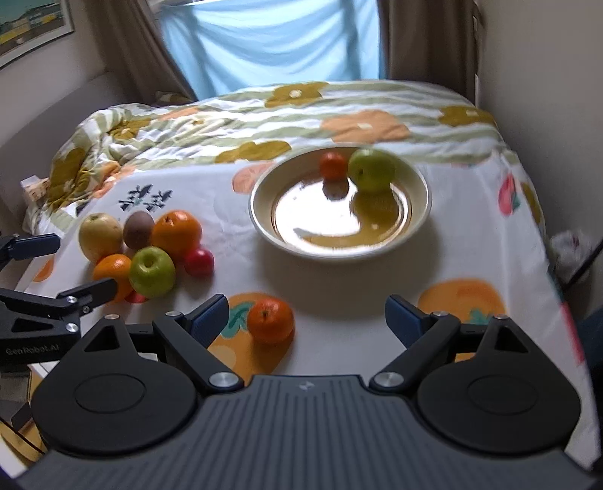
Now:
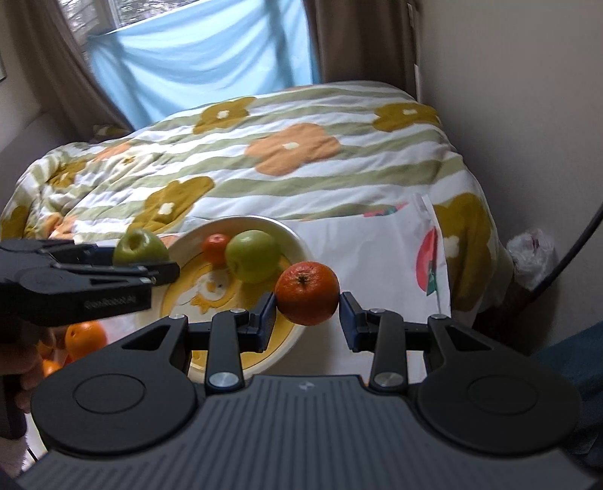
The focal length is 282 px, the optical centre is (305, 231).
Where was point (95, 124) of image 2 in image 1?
[158, 90]
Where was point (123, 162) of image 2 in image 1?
[191, 123]
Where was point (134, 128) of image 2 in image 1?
[198, 99]
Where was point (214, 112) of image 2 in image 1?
[287, 90]
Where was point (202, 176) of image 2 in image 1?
[278, 141]
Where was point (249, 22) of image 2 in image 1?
[324, 15]
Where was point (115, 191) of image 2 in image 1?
[181, 147]
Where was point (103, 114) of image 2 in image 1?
[169, 81]
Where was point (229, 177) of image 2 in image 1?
[306, 143]
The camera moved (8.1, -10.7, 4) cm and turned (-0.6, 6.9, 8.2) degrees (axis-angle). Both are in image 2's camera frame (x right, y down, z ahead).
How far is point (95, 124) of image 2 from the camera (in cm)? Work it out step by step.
Same point in image 1: (158, 90)
Lens distortion: too large to triangulate
Depth: about 136.7 cm
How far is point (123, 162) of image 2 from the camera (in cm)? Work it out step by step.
Same point in image 1: (191, 123)
Lens distortion: too large to triangulate
Depth: about 97.7 cm
